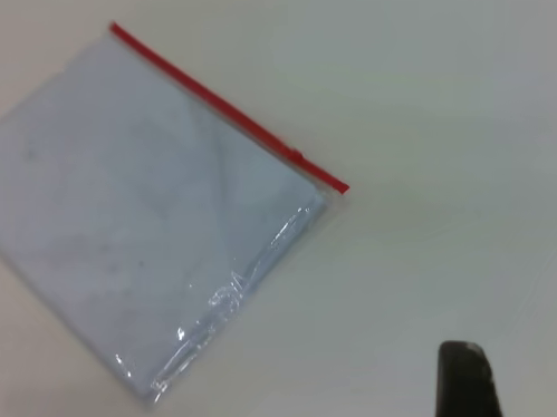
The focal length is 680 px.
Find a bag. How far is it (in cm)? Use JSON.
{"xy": [150, 220], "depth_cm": 57.6}
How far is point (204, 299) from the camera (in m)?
0.541
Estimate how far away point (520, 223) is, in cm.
54.9
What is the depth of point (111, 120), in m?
0.625
